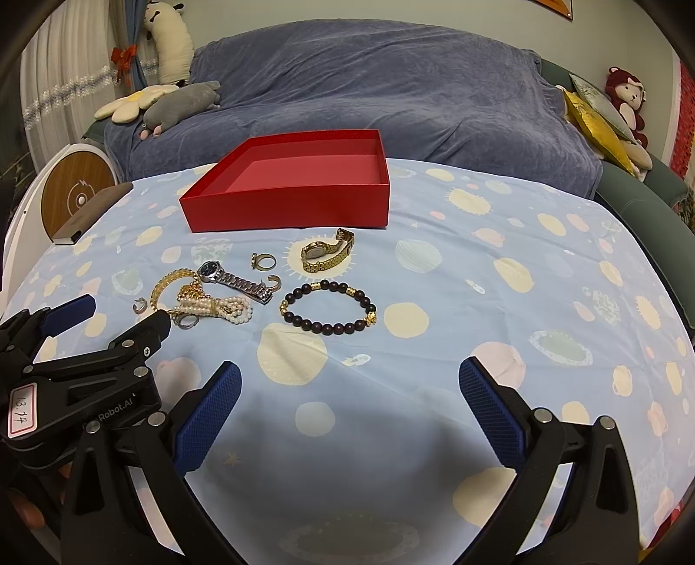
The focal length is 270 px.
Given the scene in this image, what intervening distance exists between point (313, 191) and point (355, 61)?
114.3 centimetres

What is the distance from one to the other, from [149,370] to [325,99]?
1.15 meters

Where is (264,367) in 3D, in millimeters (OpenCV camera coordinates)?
(-57, 58, 171)

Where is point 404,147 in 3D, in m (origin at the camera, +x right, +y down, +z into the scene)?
(0.181, -0.434, 0.769)

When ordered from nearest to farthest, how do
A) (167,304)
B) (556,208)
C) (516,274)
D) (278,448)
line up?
(278,448), (167,304), (516,274), (556,208)

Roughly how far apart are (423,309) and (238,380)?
0.15 metres

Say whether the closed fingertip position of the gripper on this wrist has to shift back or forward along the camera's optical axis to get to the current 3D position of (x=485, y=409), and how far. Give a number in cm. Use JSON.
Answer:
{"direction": "back", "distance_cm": 4.7}

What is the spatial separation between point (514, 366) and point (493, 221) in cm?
20.6

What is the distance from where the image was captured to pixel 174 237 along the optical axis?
287 millimetres

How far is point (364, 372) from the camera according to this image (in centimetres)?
16.9

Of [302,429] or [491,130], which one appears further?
[491,130]

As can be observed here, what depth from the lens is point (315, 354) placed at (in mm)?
177

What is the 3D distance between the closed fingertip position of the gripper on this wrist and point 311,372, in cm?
5.3

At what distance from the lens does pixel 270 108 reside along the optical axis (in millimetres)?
898

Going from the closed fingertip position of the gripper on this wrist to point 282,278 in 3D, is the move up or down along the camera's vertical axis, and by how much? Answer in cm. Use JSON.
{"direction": "up", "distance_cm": 4.0}

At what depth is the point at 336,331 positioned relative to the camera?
191mm

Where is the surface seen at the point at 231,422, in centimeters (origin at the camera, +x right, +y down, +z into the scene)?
(-7.4, 8.9, 14.2)

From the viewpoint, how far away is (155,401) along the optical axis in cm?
8.4

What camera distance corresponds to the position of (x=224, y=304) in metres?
0.20

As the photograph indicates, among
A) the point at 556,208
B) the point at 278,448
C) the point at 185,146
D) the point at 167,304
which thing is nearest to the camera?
the point at 278,448

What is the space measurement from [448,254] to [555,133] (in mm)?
1107

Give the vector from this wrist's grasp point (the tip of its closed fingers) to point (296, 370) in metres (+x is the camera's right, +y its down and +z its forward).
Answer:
(-0.036, 0.022, 0.041)

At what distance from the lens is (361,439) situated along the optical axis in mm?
138

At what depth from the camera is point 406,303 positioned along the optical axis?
0.695ft

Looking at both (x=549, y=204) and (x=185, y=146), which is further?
(x=185, y=146)

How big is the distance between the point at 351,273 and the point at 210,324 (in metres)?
0.13
